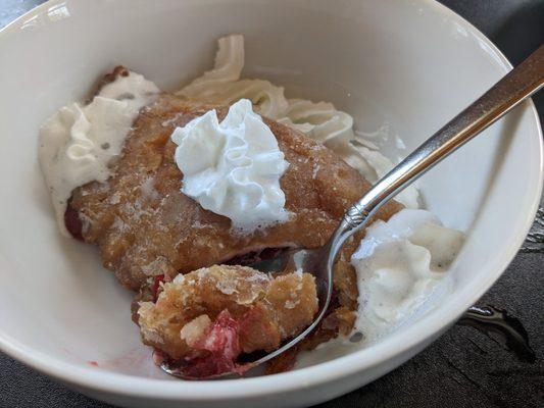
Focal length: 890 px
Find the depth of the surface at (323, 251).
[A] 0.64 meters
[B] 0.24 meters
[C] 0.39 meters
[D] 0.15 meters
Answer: [B] 0.24 meters
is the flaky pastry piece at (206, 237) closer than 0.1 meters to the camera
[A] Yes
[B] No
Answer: [B] No
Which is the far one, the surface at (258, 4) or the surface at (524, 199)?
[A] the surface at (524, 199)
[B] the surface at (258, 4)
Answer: [B] the surface at (258, 4)
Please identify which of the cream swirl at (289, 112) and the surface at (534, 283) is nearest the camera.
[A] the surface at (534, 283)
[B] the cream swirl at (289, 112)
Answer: [A] the surface at (534, 283)
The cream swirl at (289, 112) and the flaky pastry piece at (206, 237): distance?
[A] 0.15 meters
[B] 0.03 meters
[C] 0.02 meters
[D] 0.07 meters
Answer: [D] 0.07 meters
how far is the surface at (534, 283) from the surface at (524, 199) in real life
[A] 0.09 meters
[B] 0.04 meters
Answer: [B] 0.04 meters
